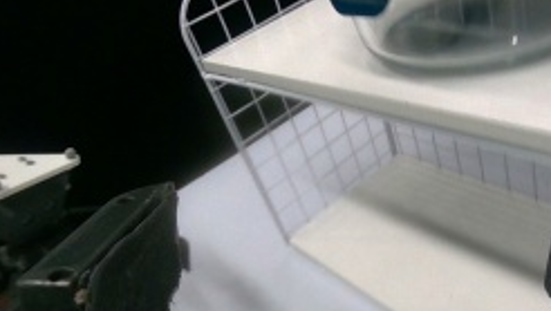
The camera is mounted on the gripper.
Pixel (303, 128) has a depth from the camera of 26.2 inches.
Taking depth into account, pixel (509, 220) and pixel (467, 253) are 1.9 inches apart.
Going straight from pixel (442, 215) to pixel (357, 157) covers 6.4 inches.
The distance from pixel (531, 41) to pixel (200, 233) is 16.5 inches.
The range from the camera to pixel (357, 157) is 21.7 inches.
Of pixel (442, 215) and pixel (200, 233), the one nearer the lens is pixel (442, 215).
